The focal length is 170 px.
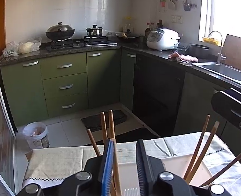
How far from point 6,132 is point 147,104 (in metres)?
1.335

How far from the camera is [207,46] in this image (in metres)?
1.398

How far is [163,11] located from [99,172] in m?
2.069

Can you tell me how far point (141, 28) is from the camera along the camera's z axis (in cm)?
204.0

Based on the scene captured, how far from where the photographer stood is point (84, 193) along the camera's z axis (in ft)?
0.222

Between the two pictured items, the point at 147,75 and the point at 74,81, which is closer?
the point at 147,75

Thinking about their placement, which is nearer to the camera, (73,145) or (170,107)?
(170,107)

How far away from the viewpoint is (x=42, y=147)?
1306 mm

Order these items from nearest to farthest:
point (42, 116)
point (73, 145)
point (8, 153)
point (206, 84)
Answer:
1. point (206, 84)
2. point (8, 153)
3. point (73, 145)
4. point (42, 116)

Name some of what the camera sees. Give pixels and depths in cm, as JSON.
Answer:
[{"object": "pale cloth", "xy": [55, 162], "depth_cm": 39.0}]

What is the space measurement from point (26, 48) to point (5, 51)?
236mm

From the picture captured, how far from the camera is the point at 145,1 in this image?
1.907 m

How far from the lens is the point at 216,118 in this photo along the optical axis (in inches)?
35.42

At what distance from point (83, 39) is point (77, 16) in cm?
34.4

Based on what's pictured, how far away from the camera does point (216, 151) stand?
42.9cm

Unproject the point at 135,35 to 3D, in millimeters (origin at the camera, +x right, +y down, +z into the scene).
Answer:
(185, -777, 1941)

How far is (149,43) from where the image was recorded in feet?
5.032

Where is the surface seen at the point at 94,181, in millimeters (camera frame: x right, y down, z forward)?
(-14, 42, 76)
